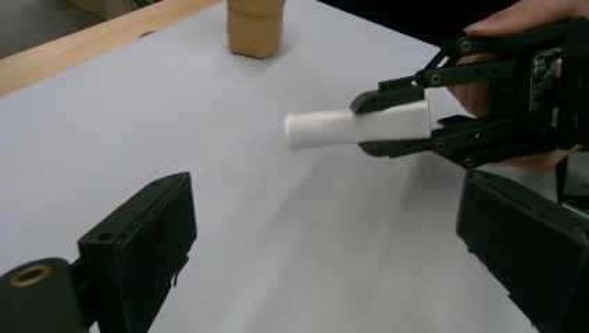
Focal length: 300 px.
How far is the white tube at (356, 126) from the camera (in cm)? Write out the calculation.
True size: about 8.6 cm
Opposite edges: (285, 134), (430, 118)
Apparent size = sqrt((430 - 285)^2 + (134 - 118)^2) = 146 px
Depth = focal length * true size / apparent size = 300 * 8.6 / 146 = 17.7 cm
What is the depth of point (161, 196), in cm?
7.7
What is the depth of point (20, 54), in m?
0.354
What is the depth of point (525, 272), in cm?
7.0
